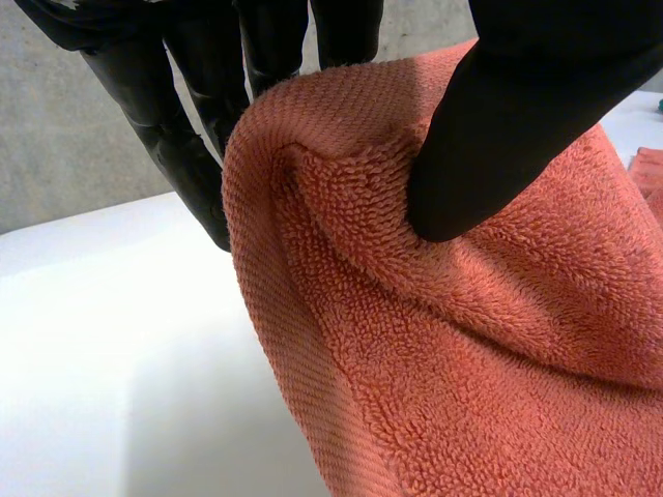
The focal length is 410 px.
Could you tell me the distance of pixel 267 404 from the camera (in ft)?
0.823

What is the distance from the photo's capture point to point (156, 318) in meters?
0.342

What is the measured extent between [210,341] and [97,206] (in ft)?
1.382

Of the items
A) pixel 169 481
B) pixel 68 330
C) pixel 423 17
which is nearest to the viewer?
pixel 169 481

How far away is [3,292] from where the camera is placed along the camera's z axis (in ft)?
1.366

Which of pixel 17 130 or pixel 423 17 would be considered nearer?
pixel 17 130

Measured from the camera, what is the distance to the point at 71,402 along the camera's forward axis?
0.878ft

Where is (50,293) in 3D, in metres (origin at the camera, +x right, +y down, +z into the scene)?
(-0.280, 0.041, 0.400)

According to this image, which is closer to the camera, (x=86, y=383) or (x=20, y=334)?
(x=86, y=383)

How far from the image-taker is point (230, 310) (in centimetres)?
34.2

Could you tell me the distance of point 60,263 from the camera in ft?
1.512

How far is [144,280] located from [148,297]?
0.124 ft

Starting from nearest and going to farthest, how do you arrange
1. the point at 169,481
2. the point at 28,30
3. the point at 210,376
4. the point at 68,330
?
the point at 169,481
the point at 210,376
the point at 68,330
the point at 28,30

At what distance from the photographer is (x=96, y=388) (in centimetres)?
27.6

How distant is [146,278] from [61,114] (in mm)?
306

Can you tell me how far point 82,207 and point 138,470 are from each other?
50.3cm

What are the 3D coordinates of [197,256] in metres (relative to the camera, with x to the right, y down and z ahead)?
(-0.145, 0.005, 0.435)

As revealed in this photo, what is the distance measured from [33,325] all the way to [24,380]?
7.8cm

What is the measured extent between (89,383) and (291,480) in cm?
16.8

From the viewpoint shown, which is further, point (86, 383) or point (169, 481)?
point (86, 383)

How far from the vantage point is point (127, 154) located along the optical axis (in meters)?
0.593

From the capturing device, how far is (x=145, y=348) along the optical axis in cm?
30.8

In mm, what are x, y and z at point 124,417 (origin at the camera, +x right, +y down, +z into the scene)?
(-130, 104, 252)
